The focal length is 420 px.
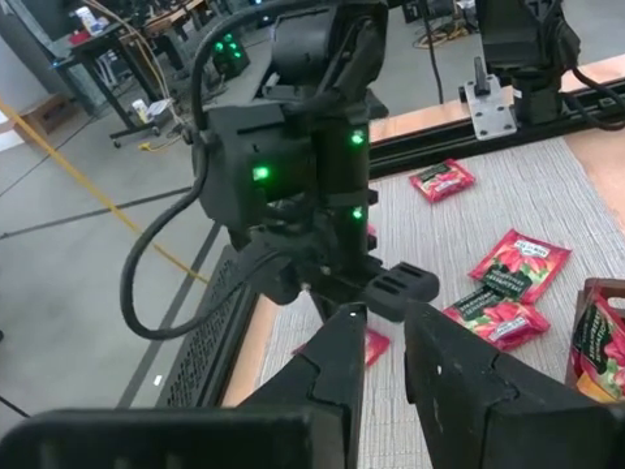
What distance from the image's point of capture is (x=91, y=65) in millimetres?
3781

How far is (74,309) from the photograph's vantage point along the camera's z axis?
2.348m

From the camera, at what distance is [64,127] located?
218.49 inches

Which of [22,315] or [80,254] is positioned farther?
[80,254]

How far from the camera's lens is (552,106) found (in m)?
0.497

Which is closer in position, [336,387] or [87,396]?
[336,387]

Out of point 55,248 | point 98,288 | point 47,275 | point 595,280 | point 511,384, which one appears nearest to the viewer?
point 511,384

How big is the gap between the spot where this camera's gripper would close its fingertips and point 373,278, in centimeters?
21.7

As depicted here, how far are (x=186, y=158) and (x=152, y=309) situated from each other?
169.3cm

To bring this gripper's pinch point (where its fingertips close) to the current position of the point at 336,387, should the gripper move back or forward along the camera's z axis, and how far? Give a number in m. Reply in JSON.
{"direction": "back", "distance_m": 0.046}

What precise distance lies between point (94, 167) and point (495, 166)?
14.394 ft

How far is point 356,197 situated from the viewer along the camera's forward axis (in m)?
0.300

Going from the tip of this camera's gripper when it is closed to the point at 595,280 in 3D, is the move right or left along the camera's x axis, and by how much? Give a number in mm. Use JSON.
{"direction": "right", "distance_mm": 182}

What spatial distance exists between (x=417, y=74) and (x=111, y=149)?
3.153 meters

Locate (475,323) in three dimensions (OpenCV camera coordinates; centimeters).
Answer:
(14.3, 7.8, 35.9)

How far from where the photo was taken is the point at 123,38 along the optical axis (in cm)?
377.7

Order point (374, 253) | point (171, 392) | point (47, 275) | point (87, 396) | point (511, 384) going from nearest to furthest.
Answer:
point (511, 384), point (171, 392), point (374, 253), point (87, 396), point (47, 275)

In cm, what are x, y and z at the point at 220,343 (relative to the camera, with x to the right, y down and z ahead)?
(-9.6, 11.5, 45.1)

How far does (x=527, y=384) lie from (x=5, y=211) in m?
5.104

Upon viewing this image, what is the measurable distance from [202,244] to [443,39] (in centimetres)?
247.7

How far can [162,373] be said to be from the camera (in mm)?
1711

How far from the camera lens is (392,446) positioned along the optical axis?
316 mm

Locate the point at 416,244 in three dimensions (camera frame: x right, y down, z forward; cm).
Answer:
(11.7, 1.1, 46.9)

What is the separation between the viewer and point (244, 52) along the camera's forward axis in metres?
4.620

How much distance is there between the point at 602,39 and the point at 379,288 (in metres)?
2.945

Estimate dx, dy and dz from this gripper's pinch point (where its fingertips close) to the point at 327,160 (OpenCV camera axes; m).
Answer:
(-0.007, -0.070, 0.176)

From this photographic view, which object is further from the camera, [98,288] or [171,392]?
[98,288]
